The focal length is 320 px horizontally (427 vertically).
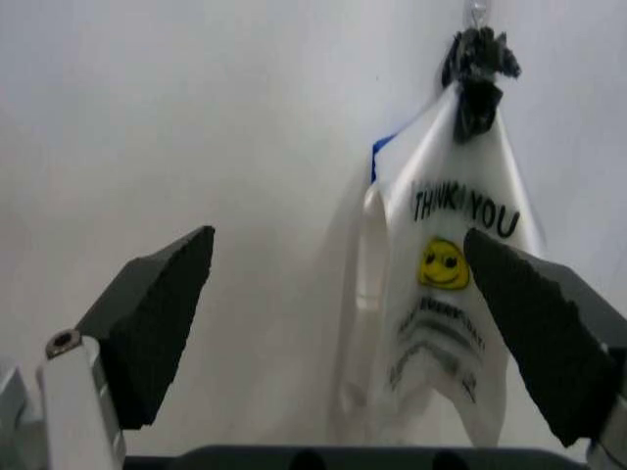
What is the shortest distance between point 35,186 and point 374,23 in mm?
484

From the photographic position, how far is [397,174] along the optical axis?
0.389m

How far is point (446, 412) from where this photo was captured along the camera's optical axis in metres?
0.551

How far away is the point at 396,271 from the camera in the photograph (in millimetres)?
394

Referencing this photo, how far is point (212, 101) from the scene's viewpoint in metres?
0.425

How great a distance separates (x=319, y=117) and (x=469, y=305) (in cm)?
30.1

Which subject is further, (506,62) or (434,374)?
(434,374)

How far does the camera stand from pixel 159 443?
0.508 m

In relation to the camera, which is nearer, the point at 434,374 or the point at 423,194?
the point at 423,194

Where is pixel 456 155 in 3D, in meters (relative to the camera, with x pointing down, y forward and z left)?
(-0.090, 0.458, -0.207)

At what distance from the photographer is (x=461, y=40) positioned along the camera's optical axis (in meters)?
0.432

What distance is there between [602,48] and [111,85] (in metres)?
0.694

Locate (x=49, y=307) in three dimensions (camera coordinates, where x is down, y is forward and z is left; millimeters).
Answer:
(75, 452, 377)

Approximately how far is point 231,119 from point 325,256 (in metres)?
0.198

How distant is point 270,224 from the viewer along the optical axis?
46.3cm

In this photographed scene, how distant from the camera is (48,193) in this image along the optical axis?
425 millimetres

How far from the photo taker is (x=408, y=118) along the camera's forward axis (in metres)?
0.457

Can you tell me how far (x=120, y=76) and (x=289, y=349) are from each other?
1.214 ft

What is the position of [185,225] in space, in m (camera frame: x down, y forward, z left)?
(-0.013, 0.451, 0.179)

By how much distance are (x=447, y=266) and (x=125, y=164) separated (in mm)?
479
